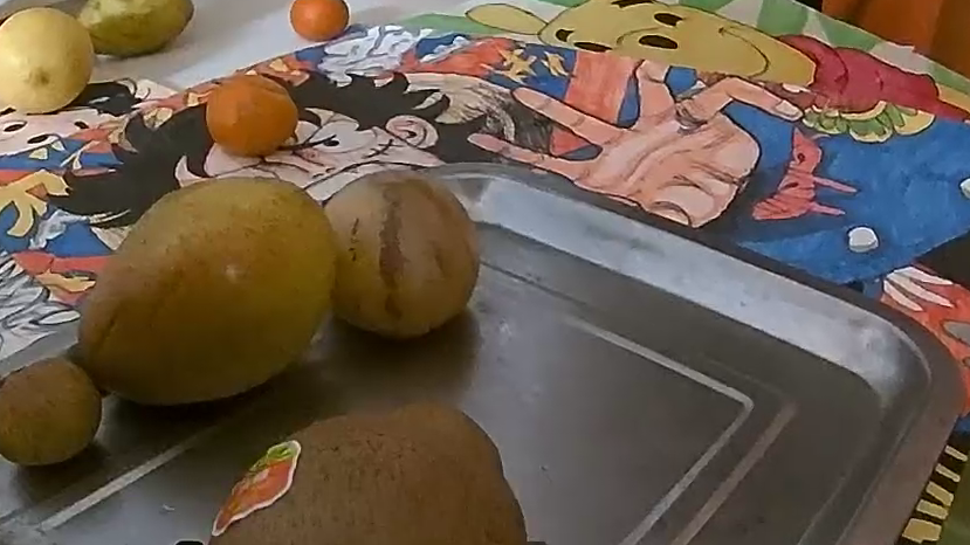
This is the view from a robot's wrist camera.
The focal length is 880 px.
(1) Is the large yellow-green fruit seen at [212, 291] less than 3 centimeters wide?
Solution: no
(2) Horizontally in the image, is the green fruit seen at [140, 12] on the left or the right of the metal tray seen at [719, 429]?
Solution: left
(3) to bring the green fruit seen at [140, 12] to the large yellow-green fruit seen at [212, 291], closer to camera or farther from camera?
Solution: closer
